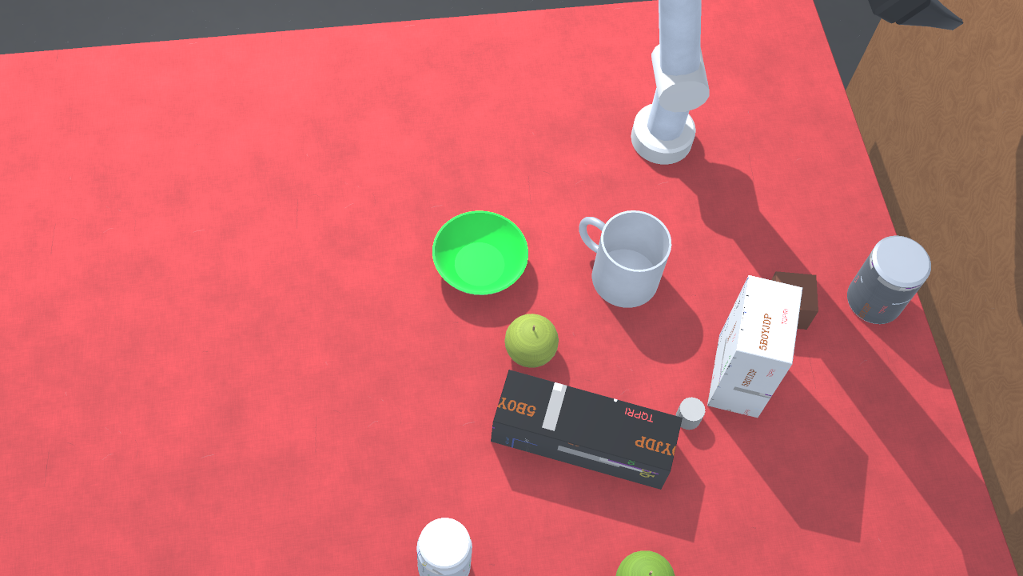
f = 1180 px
the mug @ (x=631, y=250)–the box @ (x=755, y=346) distance:
0.3 m
depth to pixel (x=940, y=271):
1.8 m
measured distance the can @ (x=889, y=279) to the cap @ (x=690, y=413):
0.3 m
distance from camera to the can @ (x=889, y=279):
1.5 m
